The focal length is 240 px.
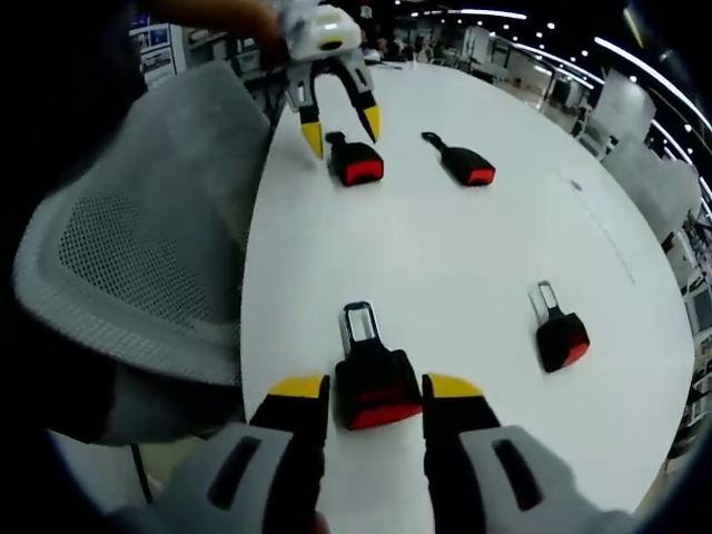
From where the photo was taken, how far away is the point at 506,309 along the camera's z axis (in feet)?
0.590

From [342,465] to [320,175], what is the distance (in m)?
0.293

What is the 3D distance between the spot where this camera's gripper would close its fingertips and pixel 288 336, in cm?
7.3

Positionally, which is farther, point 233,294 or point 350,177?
point 350,177

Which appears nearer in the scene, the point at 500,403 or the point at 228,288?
the point at 500,403

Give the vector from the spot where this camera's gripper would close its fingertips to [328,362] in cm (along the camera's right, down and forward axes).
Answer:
(-2.8, 0.1, 3.1)

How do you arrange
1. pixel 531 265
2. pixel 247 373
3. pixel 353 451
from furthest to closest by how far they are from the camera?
pixel 531 265, pixel 247 373, pixel 353 451

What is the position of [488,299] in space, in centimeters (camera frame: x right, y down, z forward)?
(11.0, 2.3, 18.5)

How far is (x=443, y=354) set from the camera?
6.31 inches

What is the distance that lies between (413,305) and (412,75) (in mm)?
1052

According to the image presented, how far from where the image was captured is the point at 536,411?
0.426 ft

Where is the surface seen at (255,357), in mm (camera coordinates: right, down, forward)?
(-80, 63, 155)

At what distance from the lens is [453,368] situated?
154 millimetres

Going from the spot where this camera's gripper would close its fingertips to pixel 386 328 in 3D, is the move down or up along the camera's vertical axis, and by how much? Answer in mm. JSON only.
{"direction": "up", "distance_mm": 20}

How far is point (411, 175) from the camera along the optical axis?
0.274 meters

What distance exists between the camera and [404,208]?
9.42 inches

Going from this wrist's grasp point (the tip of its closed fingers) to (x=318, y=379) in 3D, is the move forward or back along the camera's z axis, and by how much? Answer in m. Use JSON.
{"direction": "back", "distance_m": 0.031}

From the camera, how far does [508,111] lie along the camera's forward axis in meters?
0.570

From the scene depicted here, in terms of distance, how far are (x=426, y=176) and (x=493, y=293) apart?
17.0cm

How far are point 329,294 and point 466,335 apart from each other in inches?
4.47

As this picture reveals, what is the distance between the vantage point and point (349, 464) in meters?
0.117

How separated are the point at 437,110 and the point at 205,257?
554mm

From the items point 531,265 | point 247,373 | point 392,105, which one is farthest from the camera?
point 392,105

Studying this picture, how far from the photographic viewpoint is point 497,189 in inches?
10.80

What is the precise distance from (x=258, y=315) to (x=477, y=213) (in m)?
0.249

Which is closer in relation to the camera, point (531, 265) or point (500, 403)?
point (500, 403)

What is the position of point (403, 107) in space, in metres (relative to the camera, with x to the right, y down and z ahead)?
(0.090, -0.374, 0.432)
